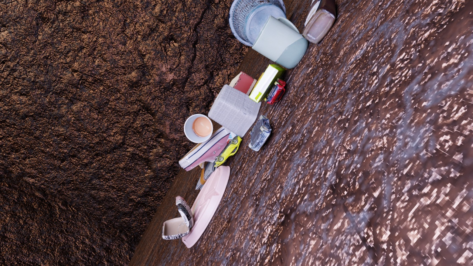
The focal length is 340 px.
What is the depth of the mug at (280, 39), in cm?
77.6
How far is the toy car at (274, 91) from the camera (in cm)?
73.1
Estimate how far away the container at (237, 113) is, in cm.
93.4
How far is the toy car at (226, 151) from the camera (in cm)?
91.0
